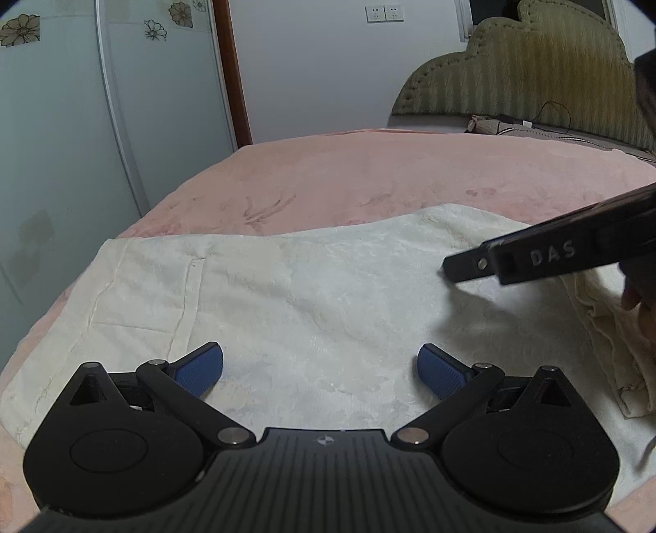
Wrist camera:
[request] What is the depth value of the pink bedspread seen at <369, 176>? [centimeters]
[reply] 38.3cm
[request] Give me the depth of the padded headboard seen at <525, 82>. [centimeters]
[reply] 101.8cm
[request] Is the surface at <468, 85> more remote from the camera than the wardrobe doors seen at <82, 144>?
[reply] yes
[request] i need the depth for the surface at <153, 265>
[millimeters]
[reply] 200mm
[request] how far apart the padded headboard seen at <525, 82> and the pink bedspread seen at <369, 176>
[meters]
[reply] 1.378m
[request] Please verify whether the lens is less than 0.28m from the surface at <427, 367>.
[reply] yes
